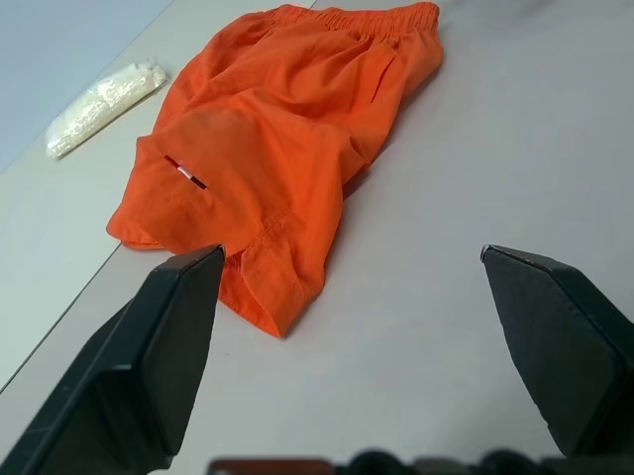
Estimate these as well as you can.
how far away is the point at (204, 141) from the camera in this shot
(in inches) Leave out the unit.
11.2

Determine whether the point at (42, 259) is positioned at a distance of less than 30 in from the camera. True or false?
true

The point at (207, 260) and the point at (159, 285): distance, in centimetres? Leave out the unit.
1.9

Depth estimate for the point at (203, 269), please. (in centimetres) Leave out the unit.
8.8

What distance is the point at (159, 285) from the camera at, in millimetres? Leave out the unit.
73

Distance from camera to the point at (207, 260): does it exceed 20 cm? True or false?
false

